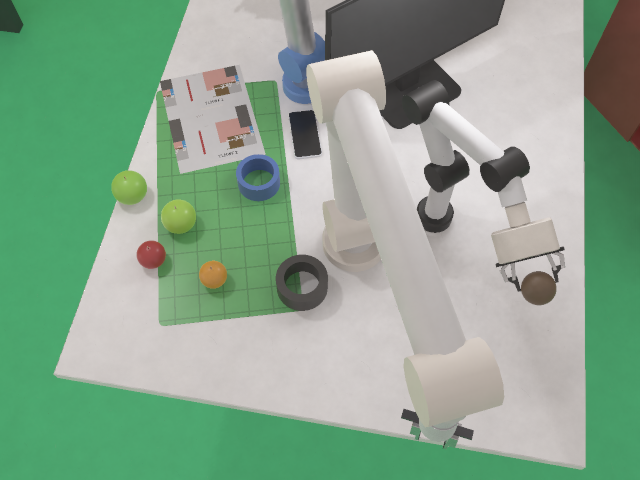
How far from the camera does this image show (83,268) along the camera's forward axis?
259.8 centimetres

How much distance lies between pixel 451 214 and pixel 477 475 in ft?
3.512

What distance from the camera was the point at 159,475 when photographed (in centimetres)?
224.9

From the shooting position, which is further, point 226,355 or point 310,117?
point 310,117

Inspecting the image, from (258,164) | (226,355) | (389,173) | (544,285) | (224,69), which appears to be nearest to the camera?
(389,173)

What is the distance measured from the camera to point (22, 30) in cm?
316.1

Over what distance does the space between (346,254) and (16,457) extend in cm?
144.3

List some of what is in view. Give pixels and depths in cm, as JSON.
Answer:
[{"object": "ball", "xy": [538, 288], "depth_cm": 133.7}]

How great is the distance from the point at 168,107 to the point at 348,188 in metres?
0.629

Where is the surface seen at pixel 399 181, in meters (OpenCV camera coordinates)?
(0.132, -0.097, 1.169)

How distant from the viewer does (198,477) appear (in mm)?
2247

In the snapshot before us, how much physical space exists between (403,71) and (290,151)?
1.097 ft

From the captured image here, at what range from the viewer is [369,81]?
123.1cm

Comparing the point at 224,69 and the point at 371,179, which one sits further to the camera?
the point at 224,69

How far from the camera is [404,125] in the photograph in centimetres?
173.6

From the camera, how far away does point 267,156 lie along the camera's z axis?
1.643 metres

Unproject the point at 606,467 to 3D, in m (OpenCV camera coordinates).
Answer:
(0.924, 0.734, 2.263)

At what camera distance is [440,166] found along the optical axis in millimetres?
1422
